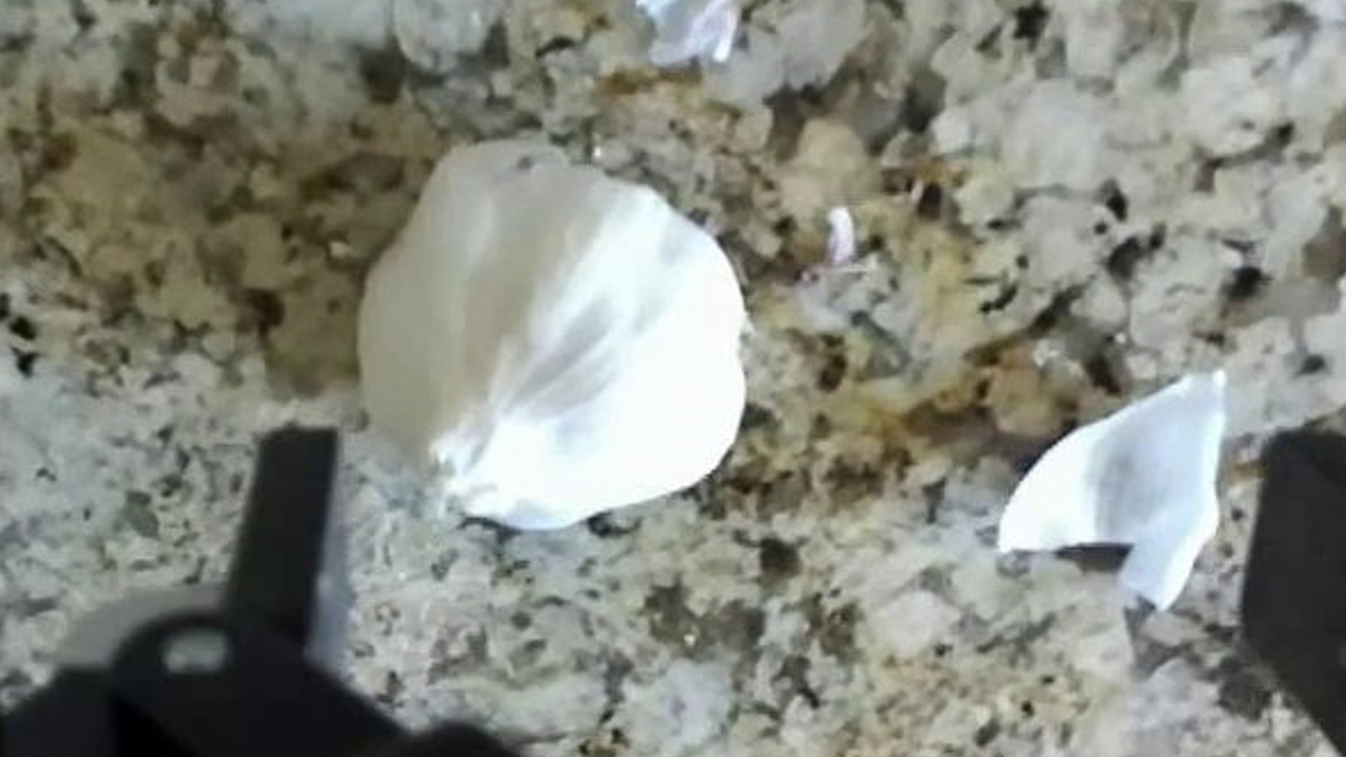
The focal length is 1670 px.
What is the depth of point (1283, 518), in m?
0.155
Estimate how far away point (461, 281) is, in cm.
24.0
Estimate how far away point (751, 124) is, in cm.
26.0
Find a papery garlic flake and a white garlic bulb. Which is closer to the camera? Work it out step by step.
Papery garlic flake: at (1116, 493), depth: about 28.1 cm
White garlic bulb: at (548, 299), depth: about 23.7 cm
Depths: 23.7 < 28.1
Closer: white garlic bulb
